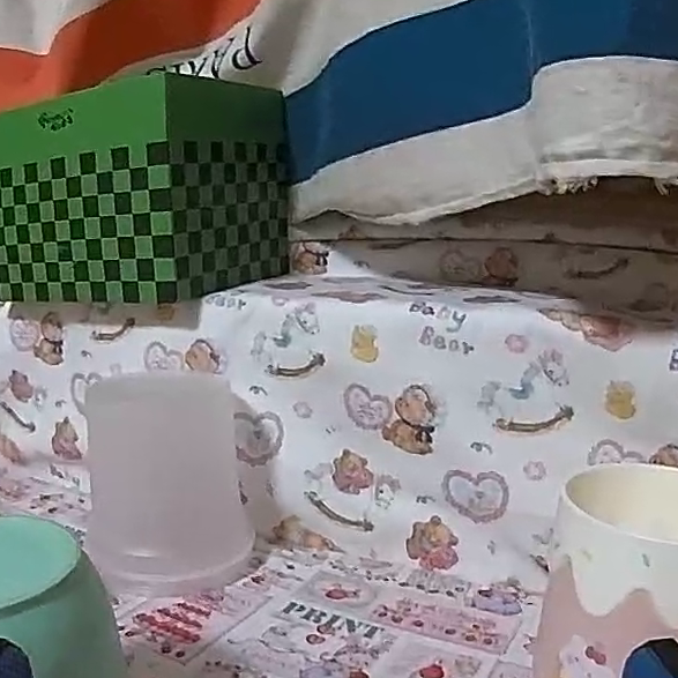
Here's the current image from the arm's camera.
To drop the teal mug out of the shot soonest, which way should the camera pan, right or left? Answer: Right
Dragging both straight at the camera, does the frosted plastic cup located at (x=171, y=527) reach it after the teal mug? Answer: Yes
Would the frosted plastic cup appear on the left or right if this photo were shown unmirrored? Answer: Left
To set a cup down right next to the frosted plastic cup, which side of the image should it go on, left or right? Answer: Left
